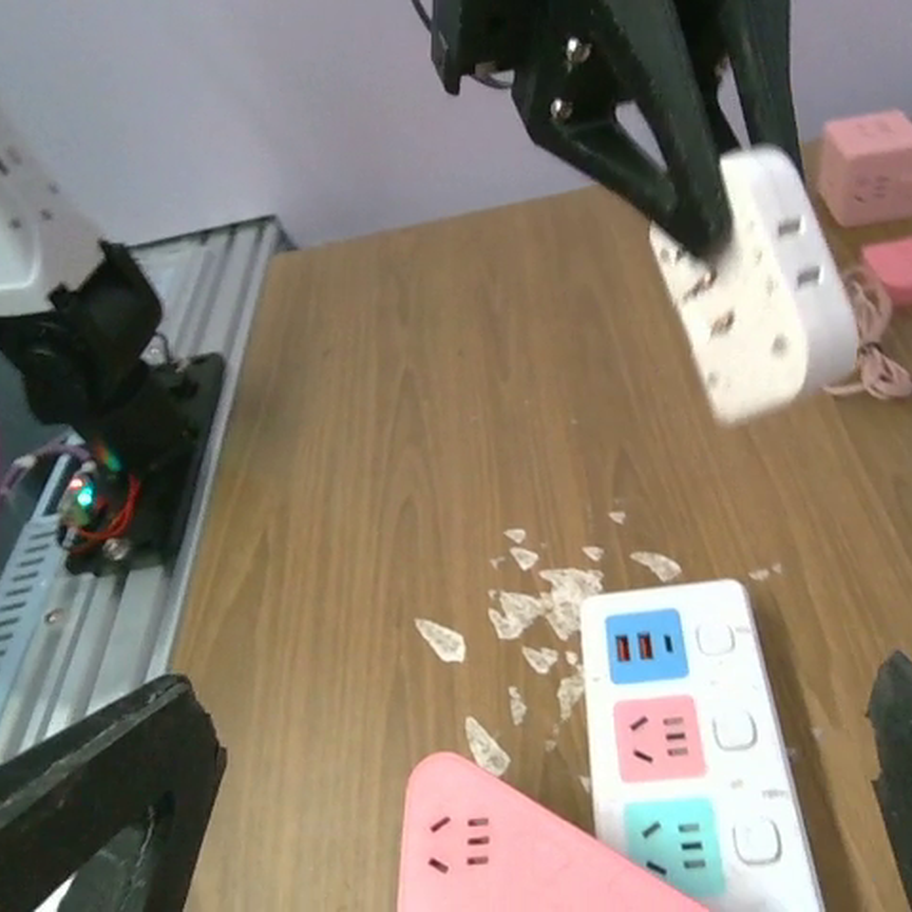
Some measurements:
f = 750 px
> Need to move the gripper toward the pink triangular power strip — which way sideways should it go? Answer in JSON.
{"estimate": "left"}
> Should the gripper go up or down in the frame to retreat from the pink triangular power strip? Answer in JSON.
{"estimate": "up"}
